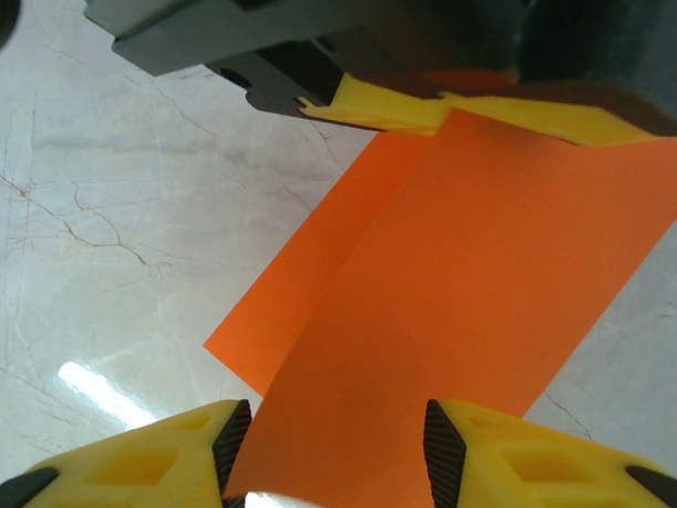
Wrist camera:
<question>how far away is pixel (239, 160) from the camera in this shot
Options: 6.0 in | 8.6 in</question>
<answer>6.0 in</answer>
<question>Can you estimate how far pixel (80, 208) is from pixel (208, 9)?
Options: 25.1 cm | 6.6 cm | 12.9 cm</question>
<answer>12.9 cm</answer>
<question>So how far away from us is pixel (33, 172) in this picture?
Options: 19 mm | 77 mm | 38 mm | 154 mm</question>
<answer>154 mm</answer>
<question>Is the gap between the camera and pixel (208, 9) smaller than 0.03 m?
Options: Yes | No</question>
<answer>No</answer>
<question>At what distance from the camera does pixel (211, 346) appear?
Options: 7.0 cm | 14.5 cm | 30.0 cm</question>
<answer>14.5 cm</answer>
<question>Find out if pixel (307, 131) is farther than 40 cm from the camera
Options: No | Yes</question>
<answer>No</answer>
